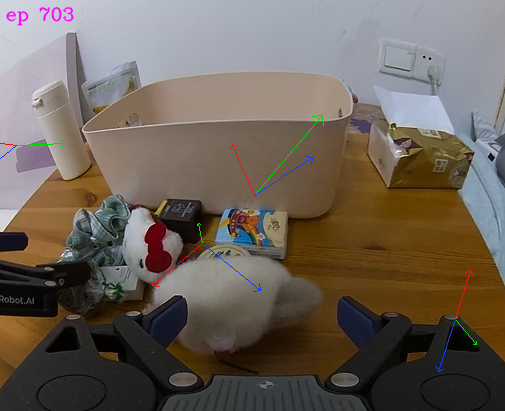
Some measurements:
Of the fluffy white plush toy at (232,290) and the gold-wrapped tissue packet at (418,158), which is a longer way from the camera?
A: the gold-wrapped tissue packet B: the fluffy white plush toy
A
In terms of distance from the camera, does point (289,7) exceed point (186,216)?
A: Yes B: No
A
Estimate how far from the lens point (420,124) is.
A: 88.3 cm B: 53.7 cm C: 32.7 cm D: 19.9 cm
C
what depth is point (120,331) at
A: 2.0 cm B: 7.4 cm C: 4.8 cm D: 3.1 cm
B
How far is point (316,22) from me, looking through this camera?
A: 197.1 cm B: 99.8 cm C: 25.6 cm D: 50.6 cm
D
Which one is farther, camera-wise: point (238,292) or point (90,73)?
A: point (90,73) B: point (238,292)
A
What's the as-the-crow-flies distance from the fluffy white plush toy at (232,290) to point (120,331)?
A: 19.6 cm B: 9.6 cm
B
